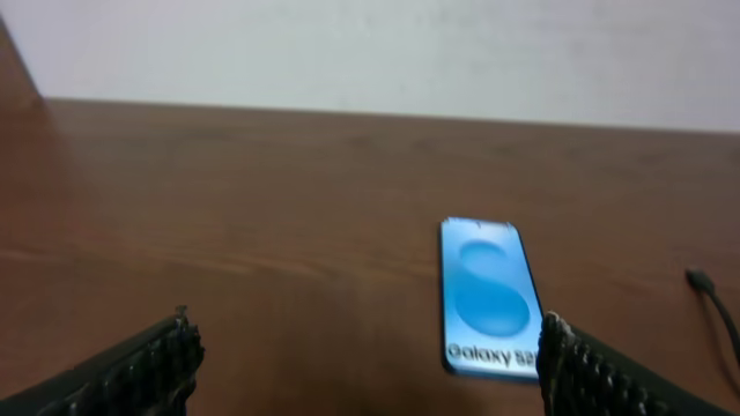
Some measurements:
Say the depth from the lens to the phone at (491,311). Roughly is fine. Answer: 28 centimetres
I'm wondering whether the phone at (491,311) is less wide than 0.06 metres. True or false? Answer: False
